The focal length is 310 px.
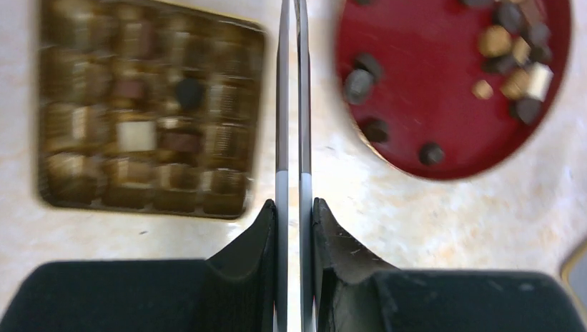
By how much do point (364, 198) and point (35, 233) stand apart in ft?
1.156

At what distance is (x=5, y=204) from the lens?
299 millimetres

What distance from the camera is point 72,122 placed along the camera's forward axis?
28.3 cm

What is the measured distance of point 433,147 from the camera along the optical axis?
0.365m

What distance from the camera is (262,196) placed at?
349 mm

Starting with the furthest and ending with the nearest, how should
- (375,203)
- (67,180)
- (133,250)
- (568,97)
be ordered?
(568,97) > (375,203) > (133,250) > (67,180)

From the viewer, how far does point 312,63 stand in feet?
1.090

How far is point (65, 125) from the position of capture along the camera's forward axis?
27.5cm

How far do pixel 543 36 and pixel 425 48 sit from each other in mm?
145

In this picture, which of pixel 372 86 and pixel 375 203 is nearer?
pixel 372 86

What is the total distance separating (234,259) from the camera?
0.079 meters

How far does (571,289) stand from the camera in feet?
1.521

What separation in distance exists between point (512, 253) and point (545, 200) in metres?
0.089

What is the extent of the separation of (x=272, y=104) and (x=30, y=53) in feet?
0.740

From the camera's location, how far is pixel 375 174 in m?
0.372

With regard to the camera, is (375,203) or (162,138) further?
(375,203)

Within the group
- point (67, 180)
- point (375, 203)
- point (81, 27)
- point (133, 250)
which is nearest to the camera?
point (81, 27)

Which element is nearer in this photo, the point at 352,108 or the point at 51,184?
the point at 51,184

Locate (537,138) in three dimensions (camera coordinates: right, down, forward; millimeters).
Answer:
(330, -37, 410)

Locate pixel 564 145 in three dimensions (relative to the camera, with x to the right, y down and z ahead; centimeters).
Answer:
(37.8, -2.9, 42.1)

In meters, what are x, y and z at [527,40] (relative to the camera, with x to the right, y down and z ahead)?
(0.280, -0.151, 0.362)

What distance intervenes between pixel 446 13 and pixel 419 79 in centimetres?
8.0

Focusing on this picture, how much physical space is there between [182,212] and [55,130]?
128 millimetres
